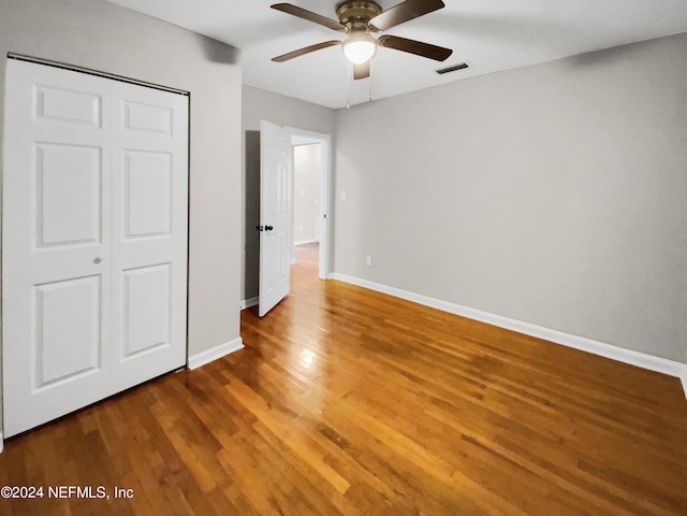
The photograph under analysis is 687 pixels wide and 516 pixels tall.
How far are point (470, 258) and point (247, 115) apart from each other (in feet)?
9.46

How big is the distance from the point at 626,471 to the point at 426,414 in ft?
3.21

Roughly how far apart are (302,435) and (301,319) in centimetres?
175

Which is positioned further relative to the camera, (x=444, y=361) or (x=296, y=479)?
(x=444, y=361)

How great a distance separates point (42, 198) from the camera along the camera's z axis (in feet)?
5.98

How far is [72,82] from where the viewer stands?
1879 millimetres

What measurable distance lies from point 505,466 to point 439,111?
3356 millimetres

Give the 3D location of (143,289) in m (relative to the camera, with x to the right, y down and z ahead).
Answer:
(-1.33, 0.21, 2.29)

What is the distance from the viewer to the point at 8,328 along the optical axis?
1.77 m

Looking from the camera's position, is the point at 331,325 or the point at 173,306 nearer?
the point at 173,306

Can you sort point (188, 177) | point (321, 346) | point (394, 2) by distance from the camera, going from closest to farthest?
point (394, 2), point (188, 177), point (321, 346)

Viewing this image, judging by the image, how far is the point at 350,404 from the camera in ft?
7.15

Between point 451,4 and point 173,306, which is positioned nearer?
point 451,4

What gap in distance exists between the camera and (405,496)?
152 cm

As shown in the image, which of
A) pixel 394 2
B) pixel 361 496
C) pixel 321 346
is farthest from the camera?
pixel 321 346

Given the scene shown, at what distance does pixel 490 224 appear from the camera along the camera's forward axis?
3520 mm

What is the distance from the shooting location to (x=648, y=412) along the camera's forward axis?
7.14 ft

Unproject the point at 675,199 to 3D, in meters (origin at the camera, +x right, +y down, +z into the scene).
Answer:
(2.45, -0.43, 2.54)

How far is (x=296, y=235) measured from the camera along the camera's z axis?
826cm

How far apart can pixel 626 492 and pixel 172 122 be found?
3.23m

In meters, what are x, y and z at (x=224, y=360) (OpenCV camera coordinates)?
(-0.93, 0.81, 2.71)

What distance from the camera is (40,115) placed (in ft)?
5.82

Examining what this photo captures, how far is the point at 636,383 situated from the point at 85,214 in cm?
383
